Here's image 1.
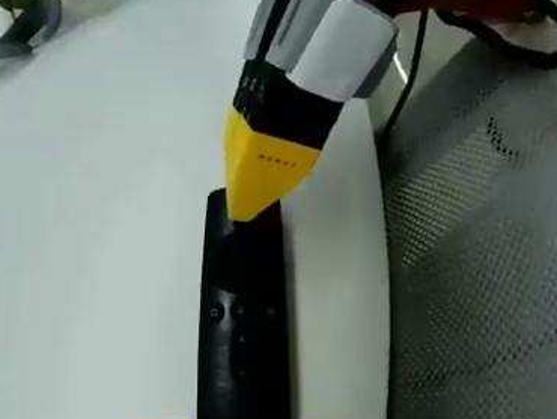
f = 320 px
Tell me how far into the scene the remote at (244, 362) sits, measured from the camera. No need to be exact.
The camera is 11 cm from the remote at (244, 362).
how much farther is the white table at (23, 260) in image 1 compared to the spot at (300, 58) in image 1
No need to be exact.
Close to 5 cm.
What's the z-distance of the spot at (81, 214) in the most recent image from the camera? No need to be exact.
I'd estimate 17 cm.
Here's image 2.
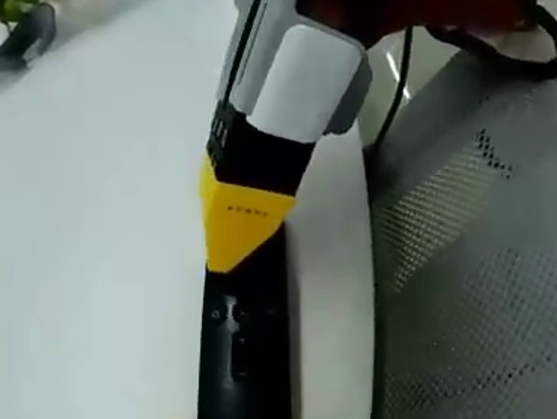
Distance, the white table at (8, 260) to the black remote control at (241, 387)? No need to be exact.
I'd say 17 cm.
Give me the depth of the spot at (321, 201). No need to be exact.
I'd estimate 18 cm.
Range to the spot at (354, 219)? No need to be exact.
18 cm, roughly.
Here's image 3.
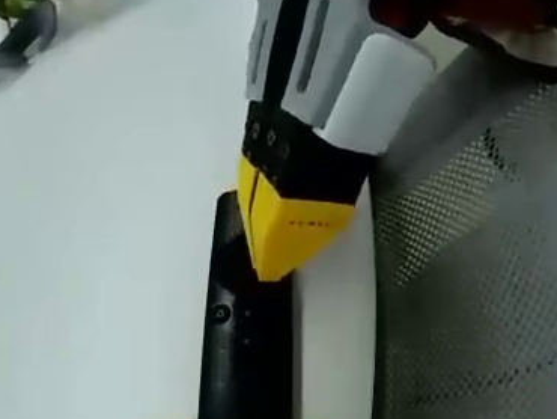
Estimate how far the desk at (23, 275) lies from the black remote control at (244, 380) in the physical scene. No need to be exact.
Close to 15 cm.
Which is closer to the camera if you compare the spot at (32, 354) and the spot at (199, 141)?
The spot at (32, 354).
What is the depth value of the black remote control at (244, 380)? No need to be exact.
11 cm from the camera.
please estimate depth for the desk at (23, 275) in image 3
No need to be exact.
Its depth is about 14 cm.
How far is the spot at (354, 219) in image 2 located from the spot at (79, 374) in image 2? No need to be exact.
approx 17 cm
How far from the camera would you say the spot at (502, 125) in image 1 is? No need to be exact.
I'd say 13 cm.
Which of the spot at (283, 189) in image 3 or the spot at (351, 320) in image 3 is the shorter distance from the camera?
It looks like the spot at (283, 189) in image 3 is nearer.
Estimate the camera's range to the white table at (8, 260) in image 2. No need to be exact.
Roughly 15 cm.
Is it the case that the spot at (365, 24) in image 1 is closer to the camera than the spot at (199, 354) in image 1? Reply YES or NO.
YES
